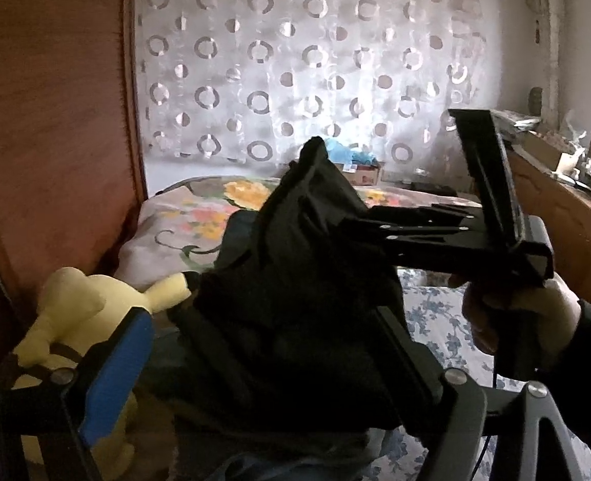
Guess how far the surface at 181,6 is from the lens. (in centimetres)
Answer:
140.7 centimetres
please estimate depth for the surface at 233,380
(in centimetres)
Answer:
13.5 centimetres
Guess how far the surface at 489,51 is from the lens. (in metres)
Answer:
1.562 metres
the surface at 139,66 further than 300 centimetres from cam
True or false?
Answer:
false
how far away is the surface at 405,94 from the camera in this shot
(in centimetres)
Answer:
174.2 centimetres
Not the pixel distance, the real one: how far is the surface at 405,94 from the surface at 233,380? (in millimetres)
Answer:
2005 millimetres
